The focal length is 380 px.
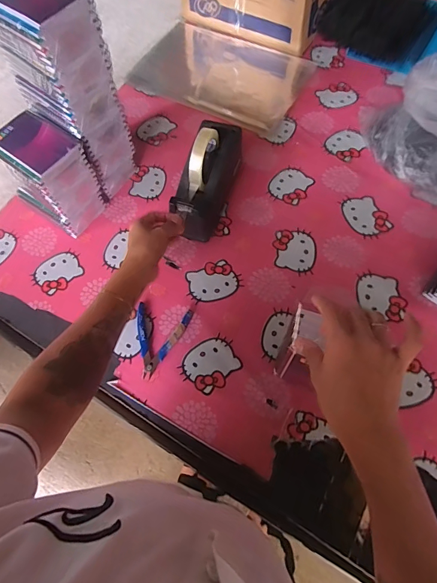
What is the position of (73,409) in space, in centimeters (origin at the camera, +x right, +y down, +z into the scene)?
(-16.6, 13.4, 43.0)

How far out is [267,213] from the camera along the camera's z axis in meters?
0.70

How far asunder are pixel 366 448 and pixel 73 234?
57.6 centimetres

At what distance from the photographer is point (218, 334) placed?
0.61 metres

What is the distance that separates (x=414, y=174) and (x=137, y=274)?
524 mm

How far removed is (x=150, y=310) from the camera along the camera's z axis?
2.045ft

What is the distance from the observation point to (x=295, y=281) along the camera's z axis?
64.0 cm

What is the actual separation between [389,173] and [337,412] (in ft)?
1.79

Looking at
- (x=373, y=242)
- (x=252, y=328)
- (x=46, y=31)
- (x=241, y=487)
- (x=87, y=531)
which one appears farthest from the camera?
(x=373, y=242)

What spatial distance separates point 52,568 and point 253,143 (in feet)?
2.43

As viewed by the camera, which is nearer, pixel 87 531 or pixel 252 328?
pixel 87 531

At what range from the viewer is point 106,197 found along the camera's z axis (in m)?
0.71

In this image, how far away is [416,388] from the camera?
0.57 meters

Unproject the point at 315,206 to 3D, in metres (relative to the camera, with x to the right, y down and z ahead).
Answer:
(0.180, -0.160, 0.702)

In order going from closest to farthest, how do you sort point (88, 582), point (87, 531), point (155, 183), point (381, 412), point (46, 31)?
point (88, 582), point (87, 531), point (381, 412), point (46, 31), point (155, 183)

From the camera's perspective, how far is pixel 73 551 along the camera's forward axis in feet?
0.72

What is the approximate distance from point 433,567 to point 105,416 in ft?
4.21

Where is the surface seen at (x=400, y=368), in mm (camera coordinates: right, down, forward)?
(167, 70, 362)

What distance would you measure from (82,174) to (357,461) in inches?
21.67

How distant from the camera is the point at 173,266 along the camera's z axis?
2.156 feet

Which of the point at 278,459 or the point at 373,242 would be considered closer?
the point at 278,459

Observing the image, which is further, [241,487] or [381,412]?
[241,487]

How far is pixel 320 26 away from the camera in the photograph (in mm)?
879
